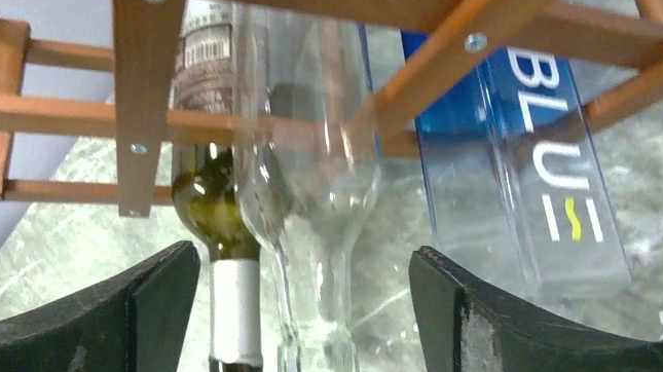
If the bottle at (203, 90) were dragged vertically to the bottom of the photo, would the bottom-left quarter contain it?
yes
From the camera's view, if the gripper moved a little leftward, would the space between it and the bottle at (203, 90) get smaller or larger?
smaller
